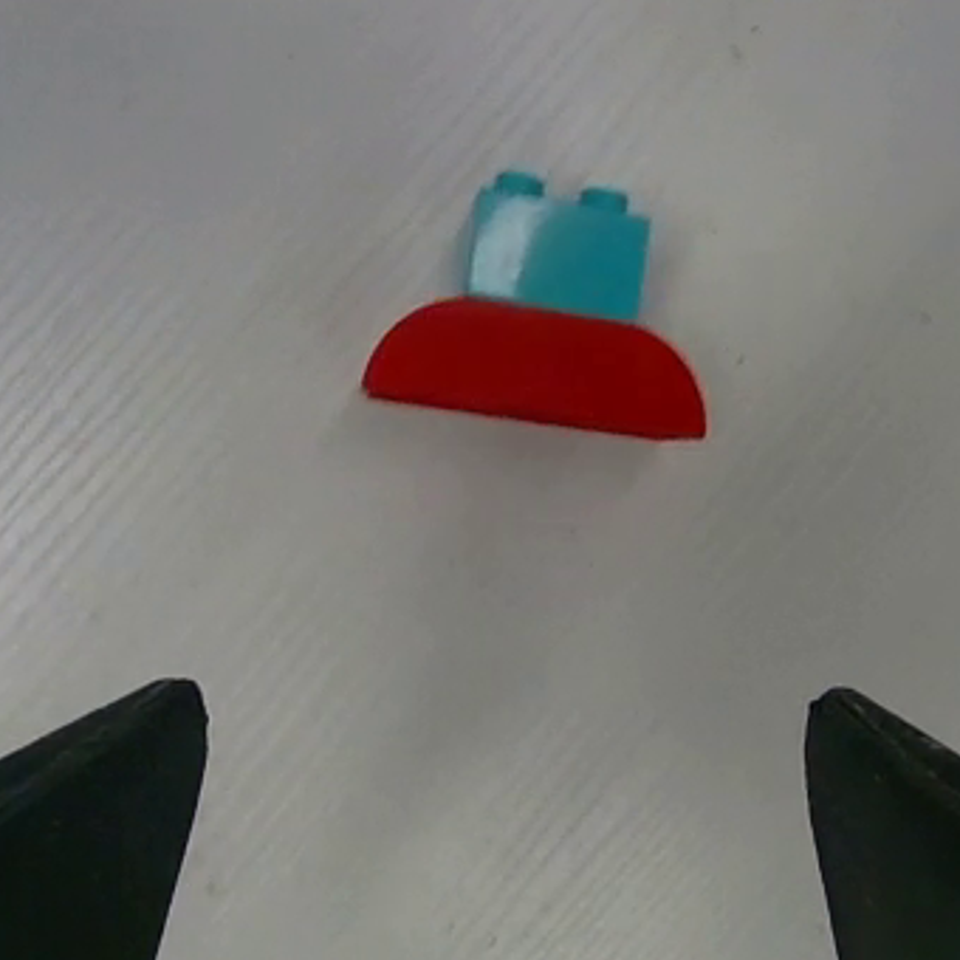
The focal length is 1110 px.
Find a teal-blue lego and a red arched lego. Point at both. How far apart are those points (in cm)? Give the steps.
Teal-blue lego: at (543, 255), depth ≈ 19.3 cm
Red arched lego: at (487, 357), depth ≈ 19.3 cm
Gap in the image plane ≈ 2.0 cm
Depth gap = 19.3 - 19.3 = 0.0 cm
Total distance = √(gap in the image plane² + depth gap²) = √(2.0² + 0.0²) = 2.0 cm
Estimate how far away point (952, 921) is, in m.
0.10
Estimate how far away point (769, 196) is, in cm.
23.0
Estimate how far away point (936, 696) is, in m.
0.25
